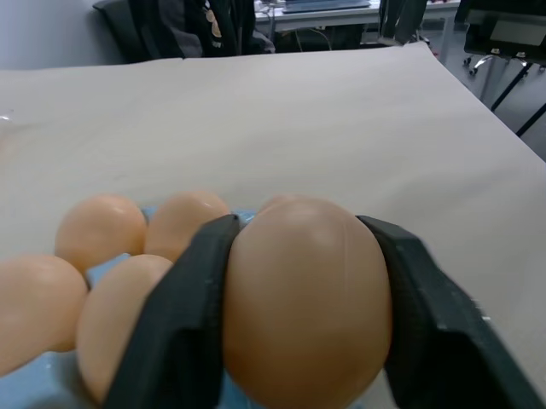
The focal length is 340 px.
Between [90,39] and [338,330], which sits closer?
[338,330]

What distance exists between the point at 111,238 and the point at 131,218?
0.045 ft

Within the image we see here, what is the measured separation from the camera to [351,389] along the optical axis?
67 millimetres

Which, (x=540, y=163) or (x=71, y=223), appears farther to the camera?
(x=540, y=163)

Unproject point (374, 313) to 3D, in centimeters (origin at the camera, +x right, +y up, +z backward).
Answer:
(2.0, -2.2, -6.8)

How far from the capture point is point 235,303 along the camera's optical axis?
0.069 metres

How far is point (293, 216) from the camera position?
7.7cm

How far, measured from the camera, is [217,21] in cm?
89.0

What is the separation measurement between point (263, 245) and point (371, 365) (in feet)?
0.107

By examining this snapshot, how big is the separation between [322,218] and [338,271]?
0.013m

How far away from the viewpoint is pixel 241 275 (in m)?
0.072

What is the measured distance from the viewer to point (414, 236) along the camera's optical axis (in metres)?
0.080

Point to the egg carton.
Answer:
[101,271]

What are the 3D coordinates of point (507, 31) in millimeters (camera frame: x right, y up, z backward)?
(97, 73, -138)

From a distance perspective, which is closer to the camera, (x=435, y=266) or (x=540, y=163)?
(x=435, y=266)

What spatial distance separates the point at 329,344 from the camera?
6.4 cm

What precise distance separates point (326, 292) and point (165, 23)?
1.061m

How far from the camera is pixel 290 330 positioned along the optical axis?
6.5 centimetres

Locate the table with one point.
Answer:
(257,127)
